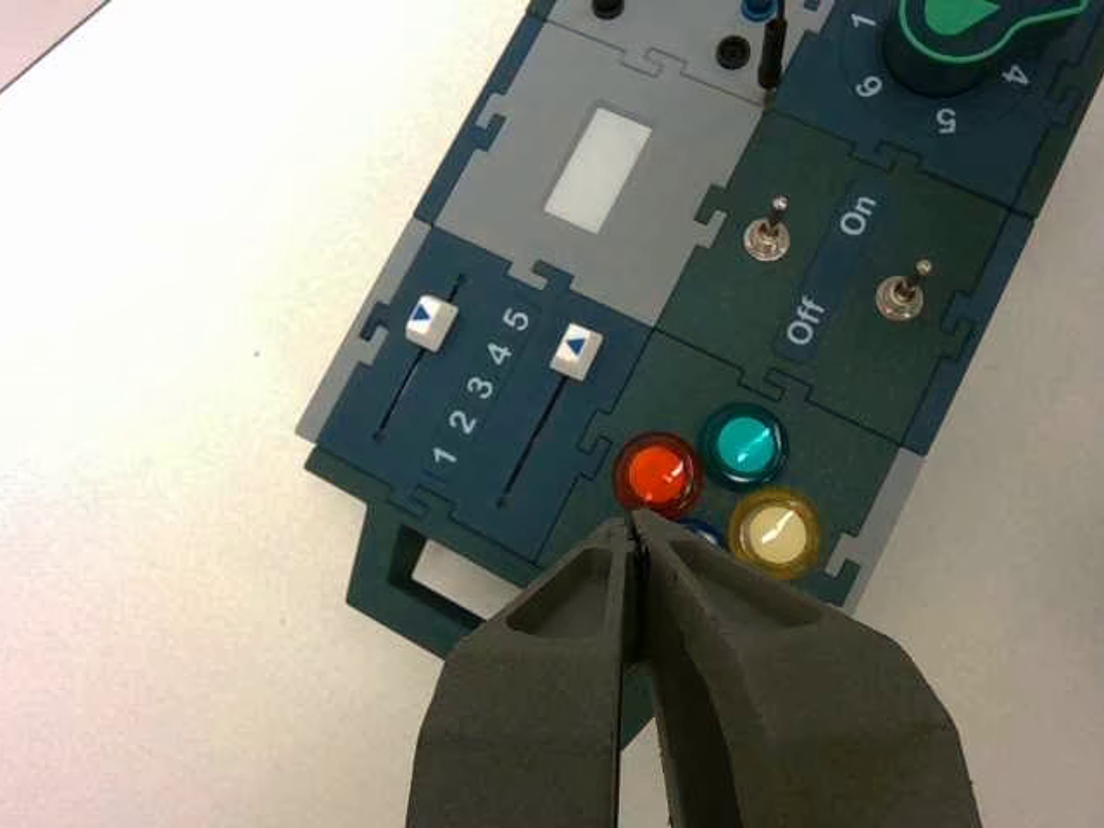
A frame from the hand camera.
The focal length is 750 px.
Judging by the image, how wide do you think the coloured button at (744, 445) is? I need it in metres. Looks like 0.031 m.
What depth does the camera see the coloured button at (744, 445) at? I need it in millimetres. About 267 mm.
